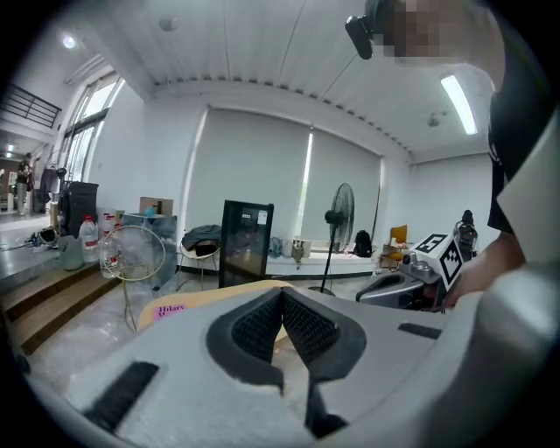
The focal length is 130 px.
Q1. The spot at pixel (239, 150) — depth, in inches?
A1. 72.2 in, roughly.

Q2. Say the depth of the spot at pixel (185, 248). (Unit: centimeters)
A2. Close to 131.5 cm.

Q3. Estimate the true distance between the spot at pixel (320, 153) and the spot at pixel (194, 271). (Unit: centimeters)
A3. The distance is about 279.2 cm.

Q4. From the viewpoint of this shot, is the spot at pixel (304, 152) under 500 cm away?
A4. yes

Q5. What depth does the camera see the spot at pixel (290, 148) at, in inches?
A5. 78.4 in or so.

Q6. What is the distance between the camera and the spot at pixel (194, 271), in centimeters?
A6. That's 167.8 cm.

